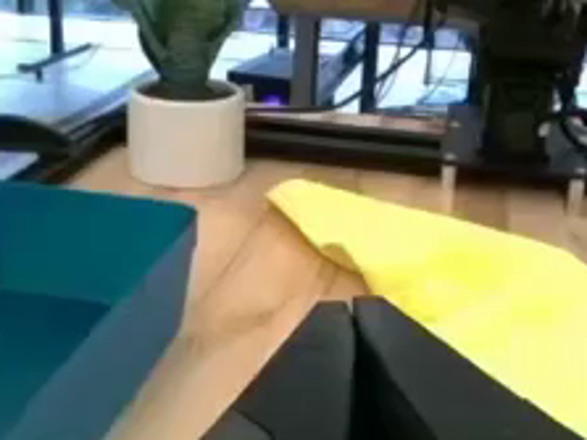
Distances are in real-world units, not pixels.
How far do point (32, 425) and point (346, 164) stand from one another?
48.9cm

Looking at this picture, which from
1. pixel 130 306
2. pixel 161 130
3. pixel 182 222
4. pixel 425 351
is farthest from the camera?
pixel 161 130

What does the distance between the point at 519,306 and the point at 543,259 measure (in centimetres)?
5.8

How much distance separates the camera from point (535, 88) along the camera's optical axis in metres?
0.710

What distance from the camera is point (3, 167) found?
2.227 feet

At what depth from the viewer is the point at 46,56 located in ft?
12.701

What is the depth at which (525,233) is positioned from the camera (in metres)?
0.635

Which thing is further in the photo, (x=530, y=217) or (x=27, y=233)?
(x=530, y=217)

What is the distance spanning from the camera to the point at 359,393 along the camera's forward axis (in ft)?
0.281

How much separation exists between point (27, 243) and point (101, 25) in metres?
3.720

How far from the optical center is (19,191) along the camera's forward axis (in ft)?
1.637

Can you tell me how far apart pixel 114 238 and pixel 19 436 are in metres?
0.205

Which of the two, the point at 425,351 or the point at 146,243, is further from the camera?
the point at 146,243

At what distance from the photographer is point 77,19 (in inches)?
158.40

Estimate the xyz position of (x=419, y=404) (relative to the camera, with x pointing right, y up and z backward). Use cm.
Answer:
(1.1, -1.6, -7.6)

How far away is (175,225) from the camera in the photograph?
47.8 centimetres

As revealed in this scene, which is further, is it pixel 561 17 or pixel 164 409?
pixel 561 17

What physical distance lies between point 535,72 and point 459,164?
0.319 ft

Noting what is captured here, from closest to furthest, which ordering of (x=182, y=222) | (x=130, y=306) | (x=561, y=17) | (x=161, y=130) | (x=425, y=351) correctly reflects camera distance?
1. (x=425, y=351)
2. (x=130, y=306)
3. (x=182, y=222)
4. (x=561, y=17)
5. (x=161, y=130)

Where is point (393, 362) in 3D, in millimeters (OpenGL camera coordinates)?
(10, -14, -86)

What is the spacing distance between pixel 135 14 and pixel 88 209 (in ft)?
0.783

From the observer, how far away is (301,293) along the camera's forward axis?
0.525 m

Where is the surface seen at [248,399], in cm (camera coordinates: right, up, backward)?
(-0.4, -1.6, -7.7)
